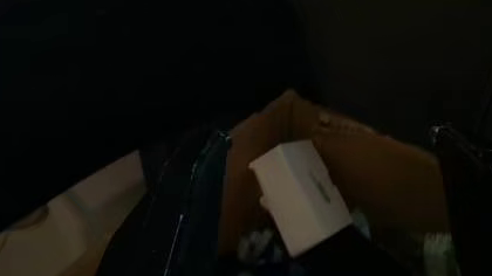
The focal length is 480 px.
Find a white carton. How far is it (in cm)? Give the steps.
Position in the image: (302, 197)
Opposite edges: (273, 149), (324, 239)
Size in pixels = √((324 - 273)² + (239 - 149)²) = 103 px
Actual size ≈ 10.6 cm
Depth = focal length × actual size / size in pixels = 480 × 10.6 / 103 = 49.4 cm
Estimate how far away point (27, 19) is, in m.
0.420
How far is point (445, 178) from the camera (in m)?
0.104
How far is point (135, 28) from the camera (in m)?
0.470
